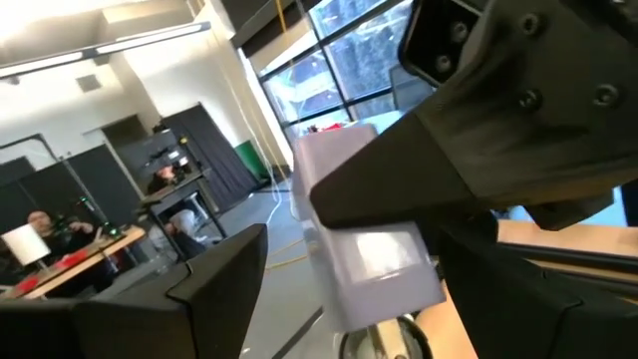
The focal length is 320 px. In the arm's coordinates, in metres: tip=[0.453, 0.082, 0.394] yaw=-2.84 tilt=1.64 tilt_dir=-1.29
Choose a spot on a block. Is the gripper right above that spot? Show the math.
Block: at (371, 253)
Going straight down, the gripper lands at: (351, 239)
Error right in the image ≈ 0.005 m
Error up in the image ≈ -0.017 m
Image right, in the arm's axes = (cos(yaw), sin(yaw)) = (cos(-2.84), sin(-2.84)) = (-0.955, -0.297)
Image up, in the arm's axes = (-sin(yaw), cos(yaw)) = (0.297, -0.955)
Move = error right × image right + error up × image up = 0.005 × (-0.955, -0.297) + (-0.017) × (0.297, -0.955) = (-0.010, 0.015) m
Goal = tip + move = (0.453, 0.082) + (-0.010, 0.015) = (0.443, 0.097) m
Length of the move = √((-0.010)² + 0.015²) = 0.018 m
Lined up (within 0.02 m)? 0.018 < 0.02, so yes
